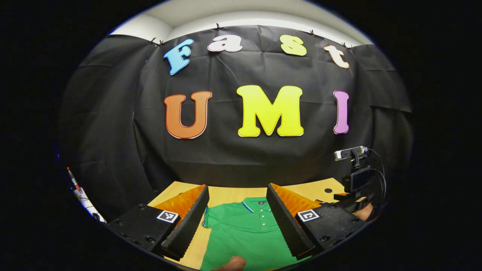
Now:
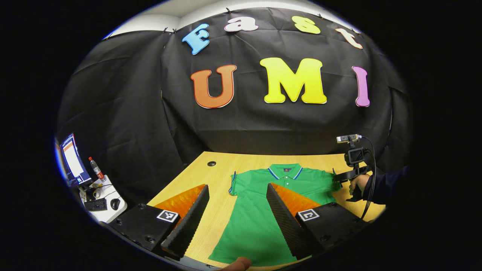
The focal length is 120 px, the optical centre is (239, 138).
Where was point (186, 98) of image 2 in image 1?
[158, 124]
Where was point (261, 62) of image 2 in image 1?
[238, 90]
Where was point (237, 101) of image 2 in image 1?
[209, 133]
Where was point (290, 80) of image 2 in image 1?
[266, 112]
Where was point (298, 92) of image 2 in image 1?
[274, 125]
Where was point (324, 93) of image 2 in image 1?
[301, 125]
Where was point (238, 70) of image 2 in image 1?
[213, 98]
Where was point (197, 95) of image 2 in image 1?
[169, 122]
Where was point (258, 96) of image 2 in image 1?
[232, 129]
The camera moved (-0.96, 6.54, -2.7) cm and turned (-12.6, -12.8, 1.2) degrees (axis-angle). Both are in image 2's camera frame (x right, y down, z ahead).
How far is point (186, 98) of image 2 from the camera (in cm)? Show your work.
Same point in image 1: (158, 124)
Lens distortion: too large to triangulate
Depth: about 68.0 cm
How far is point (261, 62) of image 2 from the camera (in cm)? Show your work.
Same point in image 1: (238, 90)
Lens distortion: too large to triangulate
Depth: about 51.5 cm
